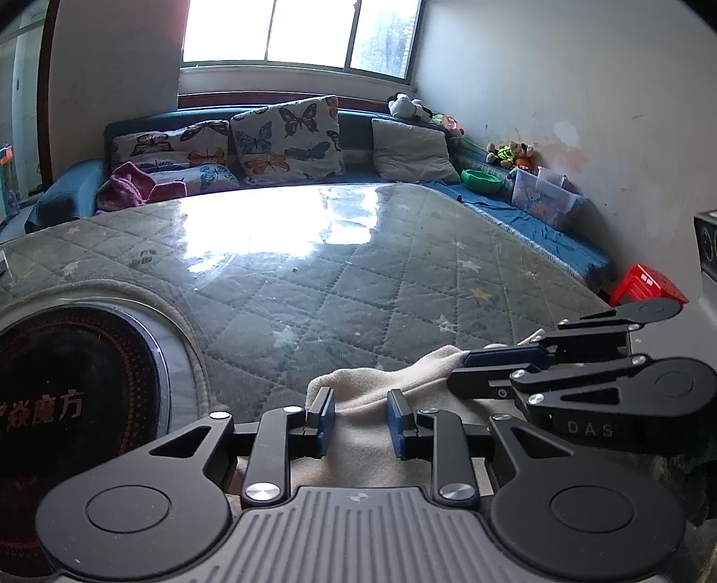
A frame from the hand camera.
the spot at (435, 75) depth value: 2313 mm.
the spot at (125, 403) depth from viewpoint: 161 mm.
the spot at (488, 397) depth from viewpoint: 170 mm.
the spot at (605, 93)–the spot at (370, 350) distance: 2250 mm.
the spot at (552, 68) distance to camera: 1466 mm.
